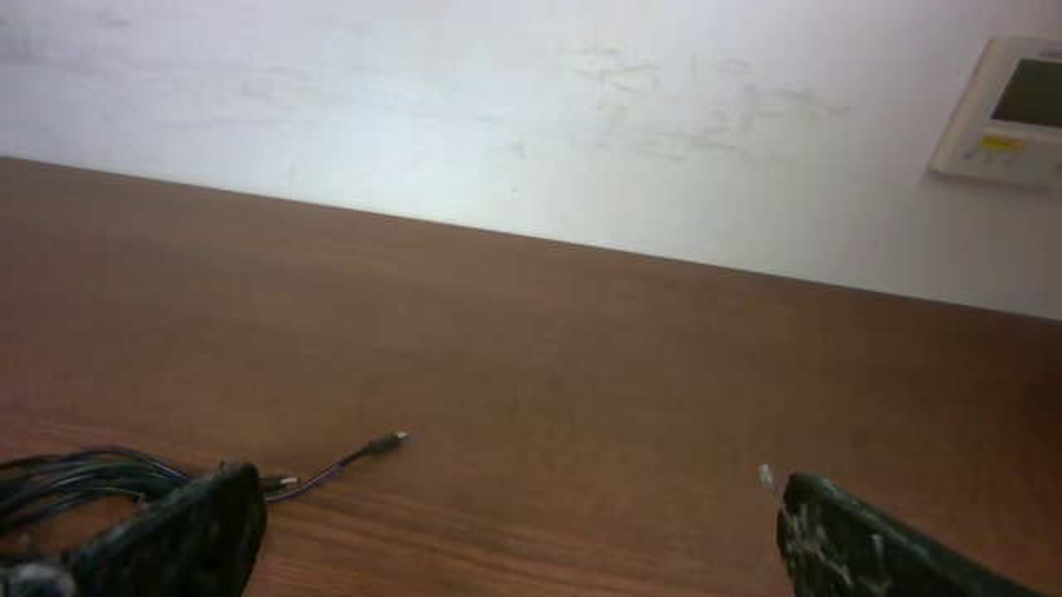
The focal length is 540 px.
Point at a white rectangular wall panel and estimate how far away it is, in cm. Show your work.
Pixel: (1014, 113)
Endpoints: (996, 180), (1003, 36)
Apparent span = sqrt((1003 - 996)**2 + (180 - 36)**2) = 144 px
True span ~ 13.6 cm
Depth = focal length * true span / apparent span = 540 * 13.6 / 144 = 51.0 cm
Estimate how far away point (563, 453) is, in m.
0.34
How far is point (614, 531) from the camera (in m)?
0.29
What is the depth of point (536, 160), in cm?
59.3
